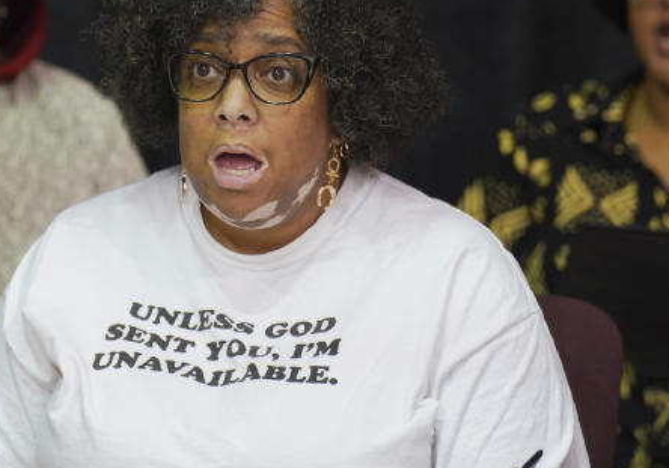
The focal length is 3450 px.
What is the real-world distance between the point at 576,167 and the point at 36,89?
96cm

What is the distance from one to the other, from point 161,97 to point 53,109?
5.63 ft

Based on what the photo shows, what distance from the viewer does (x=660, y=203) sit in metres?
5.80

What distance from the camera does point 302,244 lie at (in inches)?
158

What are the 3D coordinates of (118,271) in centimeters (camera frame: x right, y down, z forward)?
(-25, 4, 406)

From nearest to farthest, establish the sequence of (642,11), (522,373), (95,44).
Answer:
(522,373) → (95,44) → (642,11)

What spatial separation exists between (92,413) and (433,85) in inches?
27.2

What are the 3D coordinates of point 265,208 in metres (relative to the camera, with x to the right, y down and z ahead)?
(-0.08, -0.03, 3.96)

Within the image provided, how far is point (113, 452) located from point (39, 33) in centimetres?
236

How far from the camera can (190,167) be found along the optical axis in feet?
13.1

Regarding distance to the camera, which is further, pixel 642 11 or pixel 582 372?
pixel 642 11

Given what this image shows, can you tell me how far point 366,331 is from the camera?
383 cm

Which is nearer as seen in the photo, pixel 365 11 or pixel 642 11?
pixel 365 11

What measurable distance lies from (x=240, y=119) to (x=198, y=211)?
0.87 ft

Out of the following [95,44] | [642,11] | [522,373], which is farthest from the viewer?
[642,11]

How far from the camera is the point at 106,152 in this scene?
5.99m

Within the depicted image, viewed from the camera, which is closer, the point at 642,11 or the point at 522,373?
the point at 522,373

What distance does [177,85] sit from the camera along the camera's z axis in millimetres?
4138

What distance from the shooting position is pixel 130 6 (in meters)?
4.30

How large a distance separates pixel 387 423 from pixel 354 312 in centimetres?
19

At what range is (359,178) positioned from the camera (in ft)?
13.7

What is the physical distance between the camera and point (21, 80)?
19.9ft

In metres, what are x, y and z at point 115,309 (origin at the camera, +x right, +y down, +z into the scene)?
(-0.25, 0.09, 3.98)
